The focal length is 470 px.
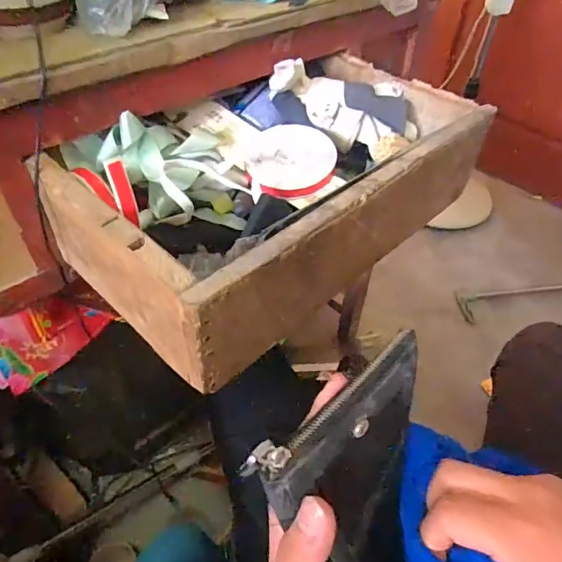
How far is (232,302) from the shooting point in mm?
316

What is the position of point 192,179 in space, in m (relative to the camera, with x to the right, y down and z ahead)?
(-0.082, -0.094, 0.433)

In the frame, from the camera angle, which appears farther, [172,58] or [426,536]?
[172,58]

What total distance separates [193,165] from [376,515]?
326 mm

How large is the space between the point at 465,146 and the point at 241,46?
0.26 metres

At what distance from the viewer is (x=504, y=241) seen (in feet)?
4.95

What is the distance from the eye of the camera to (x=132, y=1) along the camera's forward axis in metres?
0.39

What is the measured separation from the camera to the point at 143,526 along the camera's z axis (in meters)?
0.86

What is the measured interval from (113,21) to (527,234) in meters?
1.43

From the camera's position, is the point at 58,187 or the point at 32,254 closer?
the point at 58,187

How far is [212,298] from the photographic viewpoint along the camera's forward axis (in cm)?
30.2

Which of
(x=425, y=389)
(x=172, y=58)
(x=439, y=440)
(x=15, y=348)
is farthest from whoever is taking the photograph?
(x=425, y=389)

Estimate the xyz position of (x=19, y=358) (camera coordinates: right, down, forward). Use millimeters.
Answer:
(-339, 101, 607)

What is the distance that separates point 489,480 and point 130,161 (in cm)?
38.0

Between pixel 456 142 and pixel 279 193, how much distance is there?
0.612 ft

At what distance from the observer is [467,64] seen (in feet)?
4.52

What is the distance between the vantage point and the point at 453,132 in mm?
457

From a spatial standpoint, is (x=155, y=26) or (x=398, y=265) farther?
(x=398, y=265)

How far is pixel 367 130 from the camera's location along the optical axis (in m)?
0.52

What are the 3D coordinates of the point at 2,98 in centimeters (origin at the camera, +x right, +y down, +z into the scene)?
(-20.0, -13.1, 33.5)

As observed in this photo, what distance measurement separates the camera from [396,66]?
688 mm

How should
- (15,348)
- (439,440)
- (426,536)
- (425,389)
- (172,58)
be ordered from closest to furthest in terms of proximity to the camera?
(426,536), (439,440), (172,58), (15,348), (425,389)

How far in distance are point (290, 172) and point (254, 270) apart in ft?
0.57
